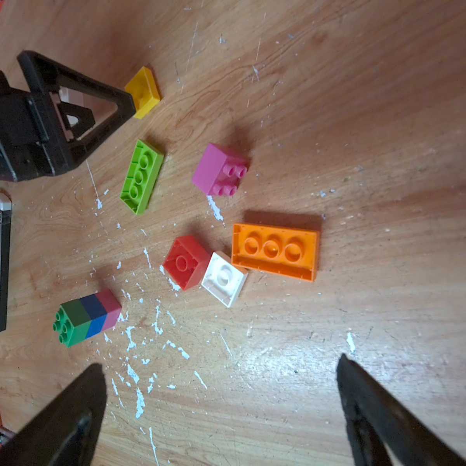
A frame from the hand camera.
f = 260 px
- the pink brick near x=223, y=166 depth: 18.5cm.
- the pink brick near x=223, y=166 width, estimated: 3.6cm.
